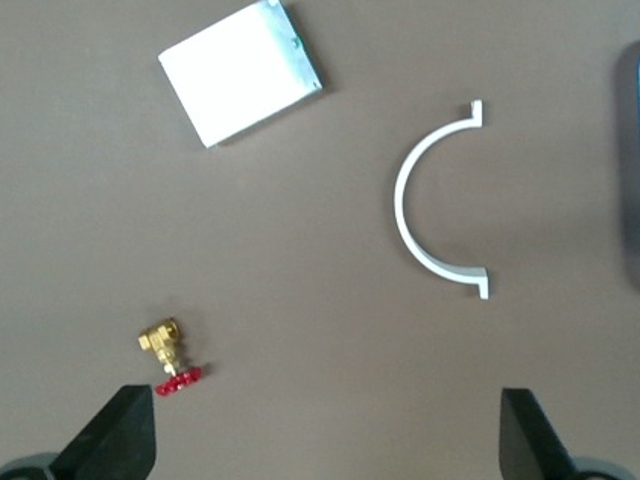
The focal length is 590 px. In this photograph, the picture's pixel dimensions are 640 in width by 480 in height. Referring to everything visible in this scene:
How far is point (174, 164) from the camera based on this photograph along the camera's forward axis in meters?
0.630

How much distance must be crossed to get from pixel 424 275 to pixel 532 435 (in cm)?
50.3

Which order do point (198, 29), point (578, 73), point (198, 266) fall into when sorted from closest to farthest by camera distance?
1. point (578, 73)
2. point (198, 29)
3. point (198, 266)

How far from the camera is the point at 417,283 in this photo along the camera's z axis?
0.625 m

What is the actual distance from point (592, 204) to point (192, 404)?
0.486 m

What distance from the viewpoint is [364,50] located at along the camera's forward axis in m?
0.582

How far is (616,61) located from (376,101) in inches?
9.58

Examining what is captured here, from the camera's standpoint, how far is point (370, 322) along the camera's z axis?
25.23 inches

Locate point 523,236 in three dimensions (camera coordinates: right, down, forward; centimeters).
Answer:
(21.2, -0.4, 60.1)

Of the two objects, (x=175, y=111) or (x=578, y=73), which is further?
(x=175, y=111)

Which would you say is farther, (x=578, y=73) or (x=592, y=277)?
(x=592, y=277)

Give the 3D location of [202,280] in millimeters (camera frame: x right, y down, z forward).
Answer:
(-125, 42, 653)

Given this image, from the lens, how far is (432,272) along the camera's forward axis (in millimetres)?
621

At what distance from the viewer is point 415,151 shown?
1.879 ft

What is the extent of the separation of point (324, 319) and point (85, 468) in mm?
527

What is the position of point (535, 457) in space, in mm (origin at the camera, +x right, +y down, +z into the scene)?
(43, 43, 117)

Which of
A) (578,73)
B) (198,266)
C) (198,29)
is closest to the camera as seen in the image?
(578,73)

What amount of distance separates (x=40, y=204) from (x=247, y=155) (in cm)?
23.4

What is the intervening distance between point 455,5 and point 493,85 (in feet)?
0.291

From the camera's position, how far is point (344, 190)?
2.013ft

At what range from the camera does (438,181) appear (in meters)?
0.600

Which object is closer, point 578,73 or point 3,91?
point 578,73

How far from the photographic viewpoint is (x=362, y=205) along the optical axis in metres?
0.615
